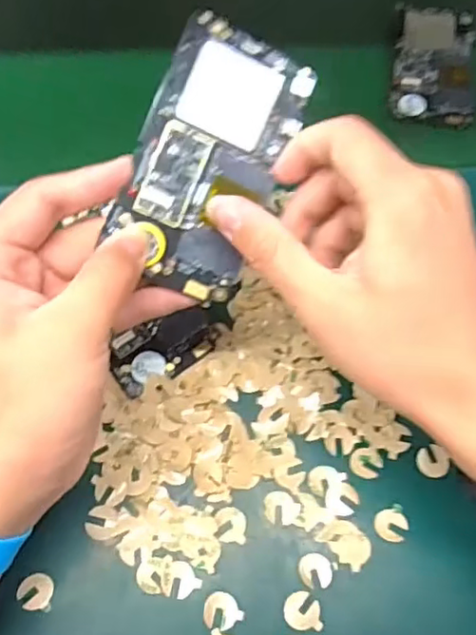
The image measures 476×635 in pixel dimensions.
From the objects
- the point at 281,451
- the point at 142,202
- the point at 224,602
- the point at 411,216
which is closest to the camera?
the point at 411,216

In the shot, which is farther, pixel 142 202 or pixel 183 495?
pixel 183 495

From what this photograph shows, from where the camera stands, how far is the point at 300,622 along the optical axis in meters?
0.309

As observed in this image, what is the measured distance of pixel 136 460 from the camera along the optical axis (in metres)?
0.338

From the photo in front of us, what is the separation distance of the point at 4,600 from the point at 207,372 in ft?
0.514

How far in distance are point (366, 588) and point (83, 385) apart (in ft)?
0.621

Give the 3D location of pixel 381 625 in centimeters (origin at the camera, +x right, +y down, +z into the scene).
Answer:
(7.4, 15.8, 31.3)

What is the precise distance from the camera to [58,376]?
0.232 meters

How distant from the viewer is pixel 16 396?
231 mm

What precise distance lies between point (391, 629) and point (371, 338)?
0.552 feet

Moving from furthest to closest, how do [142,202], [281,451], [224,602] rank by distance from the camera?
[281,451], [224,602], [142,202]

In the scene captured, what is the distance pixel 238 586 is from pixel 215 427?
8.4 centimetres

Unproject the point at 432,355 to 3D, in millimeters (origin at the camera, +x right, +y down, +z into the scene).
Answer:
(77, 15, 240)

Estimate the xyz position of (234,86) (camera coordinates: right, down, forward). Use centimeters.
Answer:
(-0.2, -11.0, 28.9)

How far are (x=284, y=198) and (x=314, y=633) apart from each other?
219 mm

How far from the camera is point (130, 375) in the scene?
1.161 ft

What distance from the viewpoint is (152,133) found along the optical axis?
0.281 metres

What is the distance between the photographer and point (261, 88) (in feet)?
0.955

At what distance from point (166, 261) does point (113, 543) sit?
0.500 ft

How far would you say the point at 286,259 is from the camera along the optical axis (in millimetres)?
249

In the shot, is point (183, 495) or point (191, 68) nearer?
point (191, 68)

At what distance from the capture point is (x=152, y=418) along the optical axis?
34.3 centimetres

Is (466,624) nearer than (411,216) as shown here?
No
